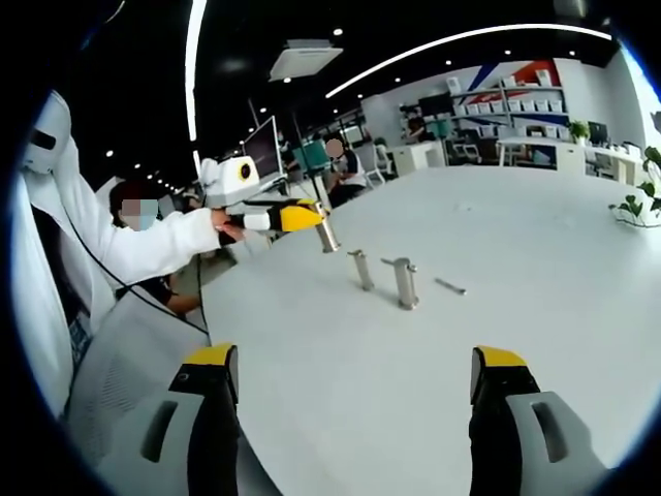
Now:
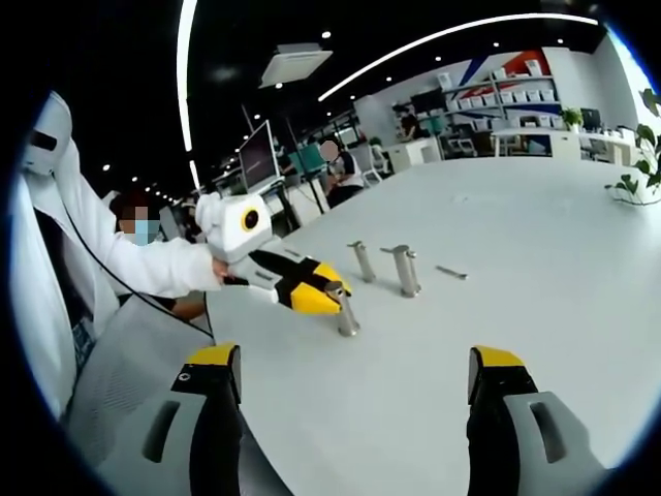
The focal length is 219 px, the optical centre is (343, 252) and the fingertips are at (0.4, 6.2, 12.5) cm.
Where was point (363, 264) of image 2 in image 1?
[362, 272]
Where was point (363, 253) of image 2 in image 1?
[362, 262]
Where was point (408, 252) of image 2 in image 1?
[409, 266]
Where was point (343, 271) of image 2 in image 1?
[341, 277]
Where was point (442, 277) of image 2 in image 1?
[441, 290]
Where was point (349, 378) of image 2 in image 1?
[345, 385]
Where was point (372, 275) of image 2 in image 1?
[370, 284]
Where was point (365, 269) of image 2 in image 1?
[363, 277]
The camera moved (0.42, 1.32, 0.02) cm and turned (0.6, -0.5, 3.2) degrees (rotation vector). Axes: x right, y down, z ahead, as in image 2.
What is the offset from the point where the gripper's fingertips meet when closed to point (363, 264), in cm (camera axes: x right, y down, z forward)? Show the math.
Match in image 1: (362, 272)
Lens distortion: small
With the camera's turn undone = (362, 272) rotated by (-0.6, 0.5, -3.2) degrees = (365, 273)
Parallax in y = 273 - 264 = 9 px, too small to triangulate
Depth by eye ≈ 30.9 cm
Right of the camera ≈ 2.7 cm
Down from the camera ≈ 1.6 cm
From the fingertips = (right, down, depth) - fingertips = (2.7, 1.6, 30.9) - (0.4, 6.2, 12.5) = (2.3, -4.6, 18.4) cm
Would closing now pinch that exact spot? no
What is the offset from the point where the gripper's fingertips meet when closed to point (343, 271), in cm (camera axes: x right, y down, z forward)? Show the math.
Match in image 1: (341, 277)
Lens distortion: small
With the camera's turn undone = (341, 277) rotated by (-0.6, 0.5, -3.2) degrees = (344, 279)
Parallax in y = 279 - 271 = 8 px, too small to triangulate
Depth by eye ≈ 37.8 cm
Right of the camera = (x - centre x) * depth / focal length = (343 - 343) * 37.8 / 219 = 0.0 cm
Down from the camera = (y - centre y) * depth / focal length = (271 - 252) * 37.8 / 219 = 3.3 cm
From the fingertips = (right, down, depth) - fingertips = (0.0, 3.3, 37.8) - (0.4, 6.2, 12.5) = (-0.4, -2.9, 25.3) cm
Would closing now pinch that exact spot? no
